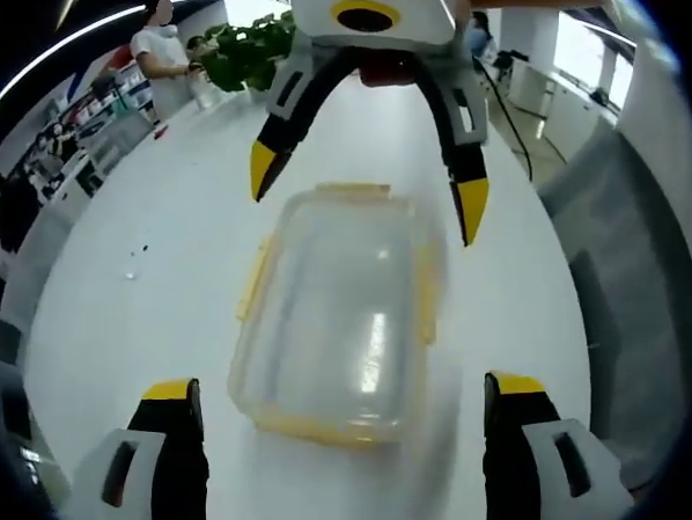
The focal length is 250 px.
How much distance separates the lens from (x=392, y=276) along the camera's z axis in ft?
0.75

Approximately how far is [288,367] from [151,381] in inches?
6.61

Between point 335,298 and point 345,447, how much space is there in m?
0.13

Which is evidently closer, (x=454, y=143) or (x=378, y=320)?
(x=454, y=143)

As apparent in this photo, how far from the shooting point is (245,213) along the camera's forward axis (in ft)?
0.97

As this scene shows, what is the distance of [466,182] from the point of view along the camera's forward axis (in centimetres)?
13.9

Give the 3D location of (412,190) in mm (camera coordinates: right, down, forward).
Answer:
(84, -88, 293)

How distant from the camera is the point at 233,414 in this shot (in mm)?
165

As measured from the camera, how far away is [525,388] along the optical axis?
0.229 ft

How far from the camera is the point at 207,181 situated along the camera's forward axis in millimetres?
359

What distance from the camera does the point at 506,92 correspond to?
2581mm

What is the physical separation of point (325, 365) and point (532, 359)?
19.2cm

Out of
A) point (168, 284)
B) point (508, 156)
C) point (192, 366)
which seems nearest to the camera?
point (192, 366)

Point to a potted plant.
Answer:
(244, 51)

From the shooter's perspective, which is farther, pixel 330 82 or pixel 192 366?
pixel 192 366

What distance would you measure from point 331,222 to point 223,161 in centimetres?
27.8

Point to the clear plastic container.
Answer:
(337, 312)

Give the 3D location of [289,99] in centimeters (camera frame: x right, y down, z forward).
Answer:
(-3.8, -11.0, 13.9)

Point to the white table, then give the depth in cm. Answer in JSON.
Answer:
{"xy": [140, 241], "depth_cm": 29.9}

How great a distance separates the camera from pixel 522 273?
0.705 ft
